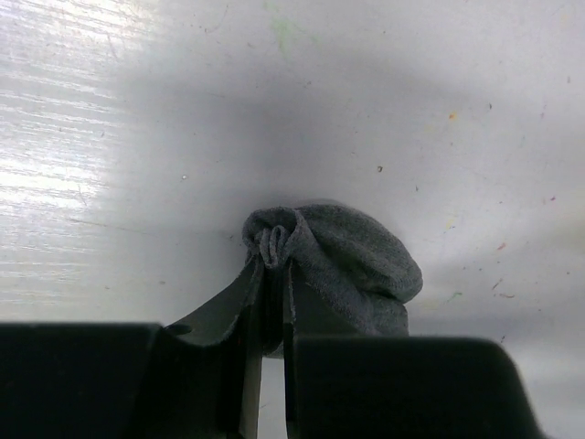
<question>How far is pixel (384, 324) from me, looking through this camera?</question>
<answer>171 millimetres.</answer>
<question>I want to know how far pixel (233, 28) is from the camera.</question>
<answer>It's about 128 millimetres away.</answer>
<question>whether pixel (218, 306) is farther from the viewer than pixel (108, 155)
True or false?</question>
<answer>false</answer>
